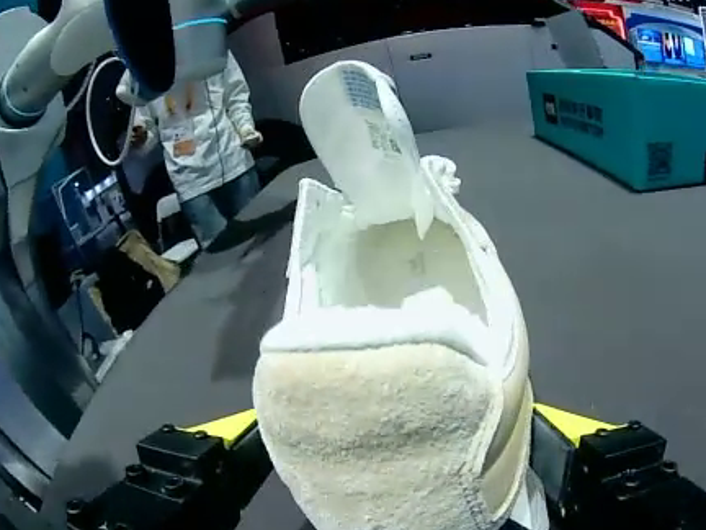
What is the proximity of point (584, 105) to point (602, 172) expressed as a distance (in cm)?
10.1

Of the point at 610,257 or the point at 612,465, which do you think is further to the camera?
the point at 610,257

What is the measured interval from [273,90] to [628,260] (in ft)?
9.010

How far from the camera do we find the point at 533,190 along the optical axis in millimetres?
369

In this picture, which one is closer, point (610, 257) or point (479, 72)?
point (610, 257)

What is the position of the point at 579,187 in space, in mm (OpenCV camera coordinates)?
(266, -99, 343)

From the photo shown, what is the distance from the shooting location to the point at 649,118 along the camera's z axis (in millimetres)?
249

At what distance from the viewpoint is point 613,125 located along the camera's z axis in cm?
30.9

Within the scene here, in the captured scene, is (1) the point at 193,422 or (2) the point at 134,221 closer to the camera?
(1) the point at 193,422

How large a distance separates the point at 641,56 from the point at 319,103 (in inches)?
137.73

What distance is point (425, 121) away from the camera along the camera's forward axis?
2391 mm

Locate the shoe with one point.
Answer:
[402,421]

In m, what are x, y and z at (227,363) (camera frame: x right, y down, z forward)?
(-0.103, 0.077, 0.260)

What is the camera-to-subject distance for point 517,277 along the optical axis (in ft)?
0.789

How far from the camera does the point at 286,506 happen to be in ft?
0.466

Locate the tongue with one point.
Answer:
[363, 133]

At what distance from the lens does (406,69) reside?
222.0 centimetres

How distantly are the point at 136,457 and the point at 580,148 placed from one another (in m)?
0.635

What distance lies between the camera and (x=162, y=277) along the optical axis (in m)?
1.718
